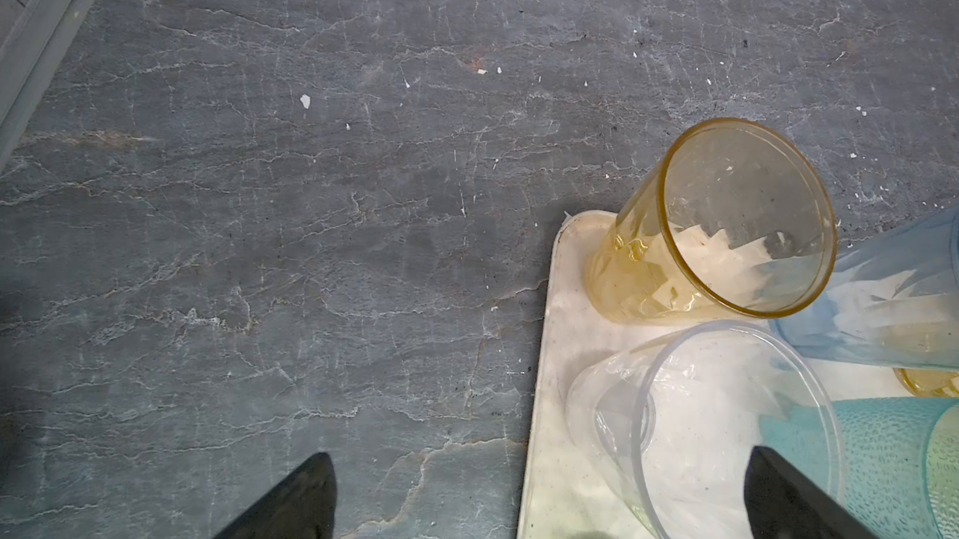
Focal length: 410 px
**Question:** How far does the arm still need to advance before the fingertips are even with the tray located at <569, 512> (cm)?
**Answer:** 9.7 cm

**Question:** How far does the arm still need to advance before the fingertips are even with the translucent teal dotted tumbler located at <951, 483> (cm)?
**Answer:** 5.9 cm

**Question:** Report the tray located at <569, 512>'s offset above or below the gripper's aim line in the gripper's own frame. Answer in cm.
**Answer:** 16.6 cm down

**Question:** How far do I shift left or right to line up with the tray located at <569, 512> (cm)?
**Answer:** 1.7 cm right

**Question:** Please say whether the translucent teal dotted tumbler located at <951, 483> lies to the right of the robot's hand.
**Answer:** Yes

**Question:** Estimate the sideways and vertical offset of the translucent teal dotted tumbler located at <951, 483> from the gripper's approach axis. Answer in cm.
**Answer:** 18.5 cm right, 8.7 cm down

